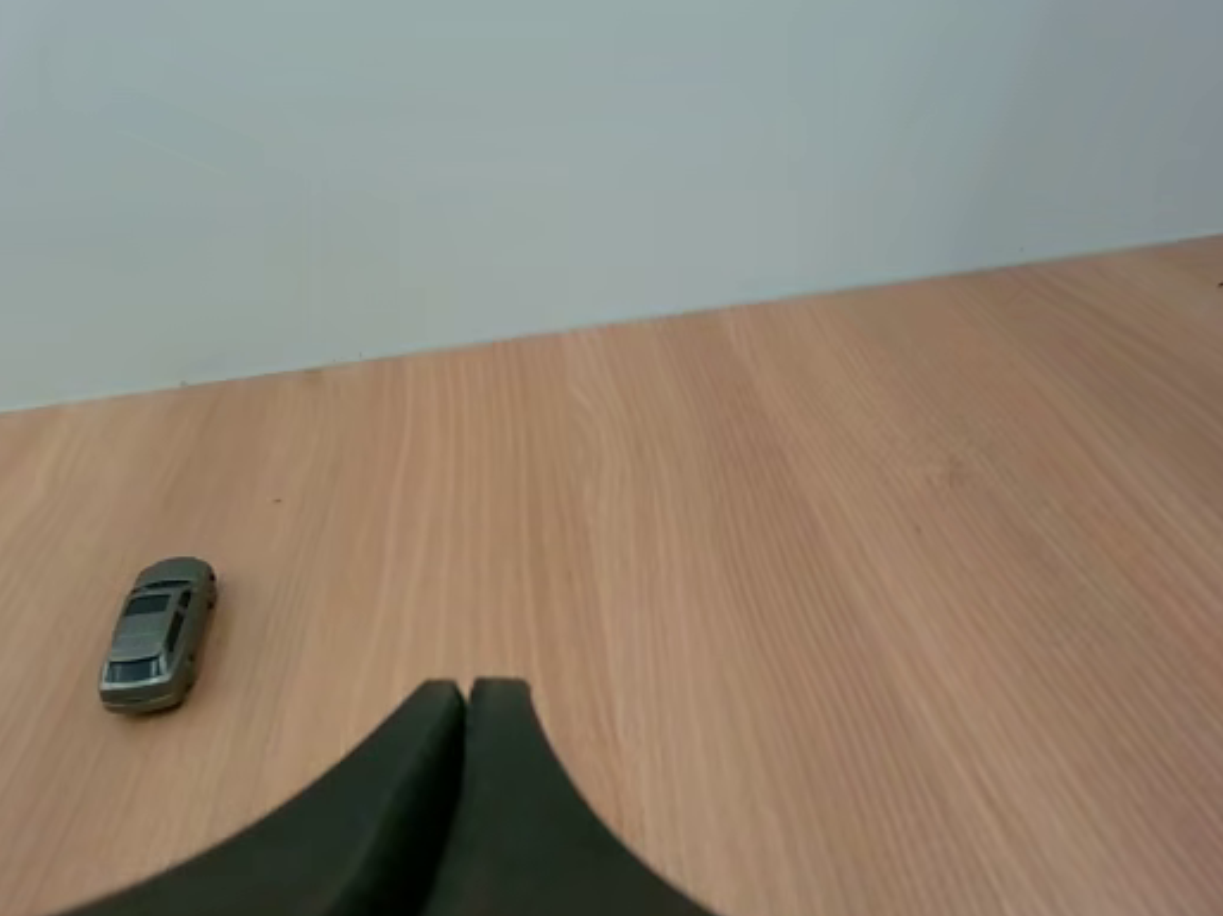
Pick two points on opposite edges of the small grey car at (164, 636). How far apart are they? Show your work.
Real size ≈ 2.7 cm
Opposite edges: (118, 625), (201, 646)
Size in the image = sqrt((201 - 118)^2 + (646 - 625)^2) = 86 px
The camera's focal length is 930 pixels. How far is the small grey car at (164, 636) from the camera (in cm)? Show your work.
Depth = focal length * real size / size in the image = 930 * 2.7 / 86 = 29.2 cm
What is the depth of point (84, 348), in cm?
47.3
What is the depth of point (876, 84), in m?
0.430
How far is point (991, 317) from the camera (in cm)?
44.7
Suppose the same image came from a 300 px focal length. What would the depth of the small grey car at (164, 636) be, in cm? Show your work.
Depth = focal length * real size / size in the image = 300 * 2.7 / 86 = 9.4 cm
